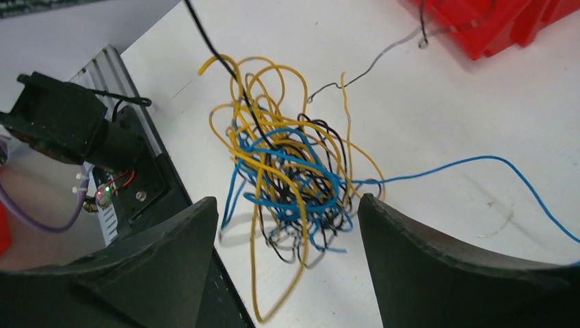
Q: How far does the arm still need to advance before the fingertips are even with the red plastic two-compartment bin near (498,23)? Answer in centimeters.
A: The red plastic two-compartment bin near (498,23) lies ahead of the gripper tips, along the gripper axis, by 17.0 centimeters.
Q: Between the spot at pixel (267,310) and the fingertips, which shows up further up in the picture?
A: In the picture, the fingertips appear further up.
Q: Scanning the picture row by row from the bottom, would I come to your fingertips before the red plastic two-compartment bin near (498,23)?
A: Yes.
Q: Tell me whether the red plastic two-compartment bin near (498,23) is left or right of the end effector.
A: Relative to the gripper, the red plastic two-compartment bin near (498,23) is on the right.
